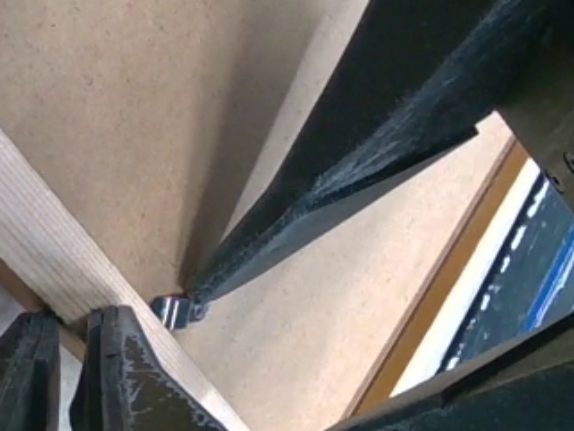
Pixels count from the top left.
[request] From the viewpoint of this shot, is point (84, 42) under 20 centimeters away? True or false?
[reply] True.
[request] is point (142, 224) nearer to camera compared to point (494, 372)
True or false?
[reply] False.
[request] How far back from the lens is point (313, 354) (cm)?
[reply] Roughly 24.1 centimeters from the viewpoint.
